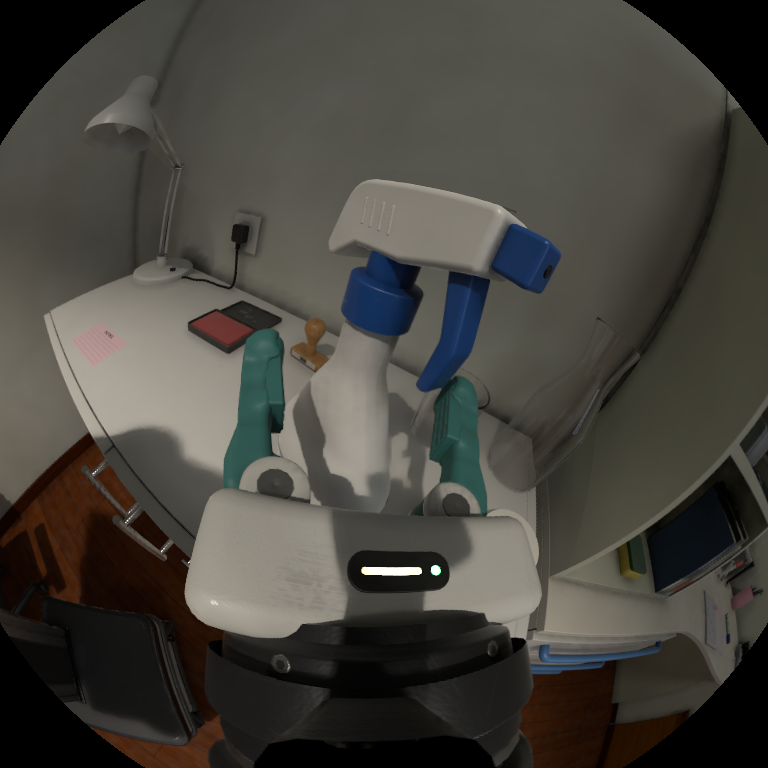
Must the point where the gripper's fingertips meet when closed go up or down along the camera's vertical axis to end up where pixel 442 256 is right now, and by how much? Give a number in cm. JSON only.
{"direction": "up", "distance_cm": 3.3}

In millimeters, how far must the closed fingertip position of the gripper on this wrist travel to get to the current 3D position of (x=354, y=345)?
13

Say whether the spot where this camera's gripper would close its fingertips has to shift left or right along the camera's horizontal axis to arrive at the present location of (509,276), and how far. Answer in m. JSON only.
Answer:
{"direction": "right", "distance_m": 0.043}

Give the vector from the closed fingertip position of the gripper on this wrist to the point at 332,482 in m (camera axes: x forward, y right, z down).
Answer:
(0.023, -0.020, 0.061)

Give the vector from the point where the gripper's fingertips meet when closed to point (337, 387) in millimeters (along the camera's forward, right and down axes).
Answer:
(7, -14, 7)

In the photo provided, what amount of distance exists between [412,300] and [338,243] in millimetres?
46

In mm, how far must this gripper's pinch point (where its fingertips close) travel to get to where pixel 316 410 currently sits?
38

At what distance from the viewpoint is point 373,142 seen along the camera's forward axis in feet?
1.021

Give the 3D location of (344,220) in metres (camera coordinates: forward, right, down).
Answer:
(0.107, -0.018, -0.074)

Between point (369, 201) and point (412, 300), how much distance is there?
1.79 inches

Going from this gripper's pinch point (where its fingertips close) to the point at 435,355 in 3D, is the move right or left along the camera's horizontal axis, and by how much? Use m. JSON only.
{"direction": "right", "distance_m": 0.026}

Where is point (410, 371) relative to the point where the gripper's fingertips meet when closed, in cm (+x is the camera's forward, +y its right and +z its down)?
(37.8, 5.7, -1.7)

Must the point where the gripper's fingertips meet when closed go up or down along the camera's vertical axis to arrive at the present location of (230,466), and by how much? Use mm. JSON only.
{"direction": "down", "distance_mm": 27}

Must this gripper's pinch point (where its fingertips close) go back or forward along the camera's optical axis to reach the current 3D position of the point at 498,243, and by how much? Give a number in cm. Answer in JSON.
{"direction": "back", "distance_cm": 5.8}

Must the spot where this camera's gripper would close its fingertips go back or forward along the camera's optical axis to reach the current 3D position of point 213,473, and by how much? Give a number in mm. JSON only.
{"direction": "forward", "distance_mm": 108}

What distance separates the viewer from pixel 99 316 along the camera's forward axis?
0.310 meters

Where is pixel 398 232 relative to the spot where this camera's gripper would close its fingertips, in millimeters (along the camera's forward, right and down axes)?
(-37, 14, -48)

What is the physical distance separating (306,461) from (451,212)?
148 mm

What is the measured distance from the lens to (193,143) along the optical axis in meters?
0.377

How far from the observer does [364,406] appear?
0.132 metres
